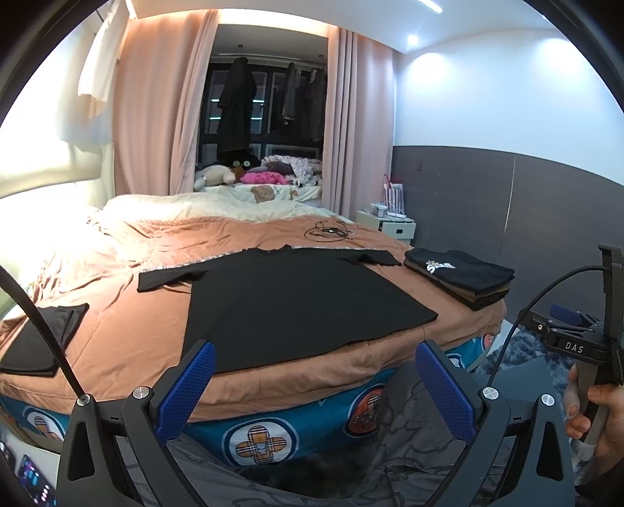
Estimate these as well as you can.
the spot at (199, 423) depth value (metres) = 0.343
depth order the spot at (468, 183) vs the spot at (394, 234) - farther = spot at (394, 234)
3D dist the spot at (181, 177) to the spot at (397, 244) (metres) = 1.572
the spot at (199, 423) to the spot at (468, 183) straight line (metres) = 1.998
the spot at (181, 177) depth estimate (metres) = 1.523
